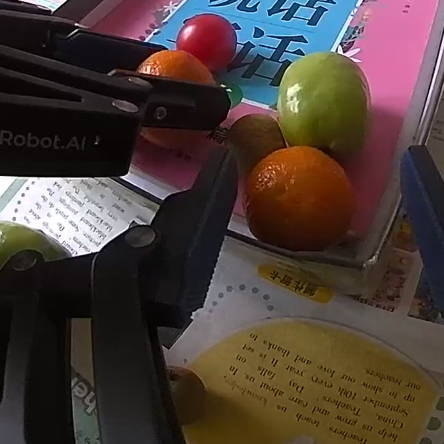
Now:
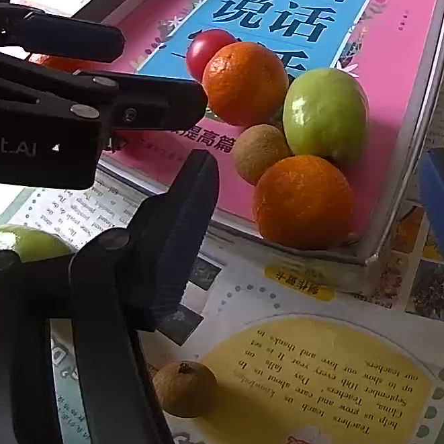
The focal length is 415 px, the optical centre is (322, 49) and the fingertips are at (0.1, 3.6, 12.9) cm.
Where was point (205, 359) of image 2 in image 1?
[193, 364]
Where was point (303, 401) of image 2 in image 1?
[297, 410]
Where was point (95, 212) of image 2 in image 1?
[83, 206]
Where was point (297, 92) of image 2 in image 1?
[292, 78]
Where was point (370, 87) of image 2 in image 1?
[372, 73]
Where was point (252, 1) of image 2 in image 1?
out of view
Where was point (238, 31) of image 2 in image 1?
[235, 16]
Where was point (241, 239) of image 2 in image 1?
[229, 237]
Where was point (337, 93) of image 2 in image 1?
[336, 79]
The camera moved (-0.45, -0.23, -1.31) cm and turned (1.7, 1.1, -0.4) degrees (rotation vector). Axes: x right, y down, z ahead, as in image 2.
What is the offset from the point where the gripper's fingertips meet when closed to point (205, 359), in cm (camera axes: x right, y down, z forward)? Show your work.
Same point in image 1: (193, 364)
Lens distortion: too large to triangulate
Depth by eye ≈ 12.3 cm
Right of the camera ≈ -4.5 cm
Down from the camera ≈ 12.1 cm
From the fingertips = (right, down, depth) - fingertips = (-4.5, 12.1, 12.3) - (0.1, 3.6, 12.9) = (-4.6, 8.5, -0.6) cm
Would closing now pinch that exact spot? no
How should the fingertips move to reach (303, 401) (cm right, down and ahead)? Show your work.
Same point in image 1: (297, 410)
Lens distortion: too large to triangulate
Depth by eye ≈ 11.1 cm
Right of the camera ≈ -0.7 cm
Down from the camera ≈ 13.0 cm
From the fingertips = (right, down, depth) - fingertips = (-0.7, 13.0, 11.1) - (0.1, 3.6, 12.9) = (-0.8, 9.4, -1.8) cm
Would closing now pinch that exact spot? no
